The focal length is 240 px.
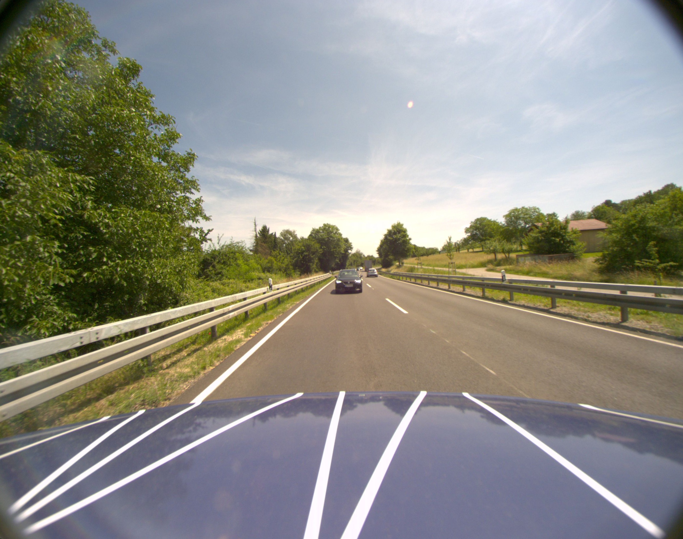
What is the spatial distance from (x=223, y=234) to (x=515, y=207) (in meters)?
75.6

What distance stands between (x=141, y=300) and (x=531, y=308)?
50.7 feet

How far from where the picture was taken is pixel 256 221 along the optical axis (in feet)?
184

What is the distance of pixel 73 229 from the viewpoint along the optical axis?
24.5 feet

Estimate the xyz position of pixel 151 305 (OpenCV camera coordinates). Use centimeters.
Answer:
(-803, 138, 1008)

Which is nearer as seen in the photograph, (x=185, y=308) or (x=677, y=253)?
(x=185, y=308)

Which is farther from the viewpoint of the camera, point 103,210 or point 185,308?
point 185,308

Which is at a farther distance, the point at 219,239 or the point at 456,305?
the point at 219,239

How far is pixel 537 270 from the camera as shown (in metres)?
24.0

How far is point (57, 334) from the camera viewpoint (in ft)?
20.5

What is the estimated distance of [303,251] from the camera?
154 ft

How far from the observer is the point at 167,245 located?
327 inches

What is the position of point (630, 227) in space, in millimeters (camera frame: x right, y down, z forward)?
(20917, -3268, 17444)

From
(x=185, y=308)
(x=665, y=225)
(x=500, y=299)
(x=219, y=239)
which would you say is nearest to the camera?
(x=500, y=299)

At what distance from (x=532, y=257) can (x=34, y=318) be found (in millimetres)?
36259

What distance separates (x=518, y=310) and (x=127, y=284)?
13567 mm

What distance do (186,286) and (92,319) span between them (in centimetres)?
299

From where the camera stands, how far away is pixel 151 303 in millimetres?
10075

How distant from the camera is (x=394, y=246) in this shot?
2073 inches

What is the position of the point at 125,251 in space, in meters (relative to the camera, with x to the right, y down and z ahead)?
(-7.56, -0.71, 8.36)

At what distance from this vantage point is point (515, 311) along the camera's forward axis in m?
8.44

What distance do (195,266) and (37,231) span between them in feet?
17.6

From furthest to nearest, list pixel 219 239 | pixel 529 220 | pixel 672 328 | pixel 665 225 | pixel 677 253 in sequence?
pixel 529 220 → pixel 219 239 → pixel 665 225 → pixel 677 253 → pixel 672 328
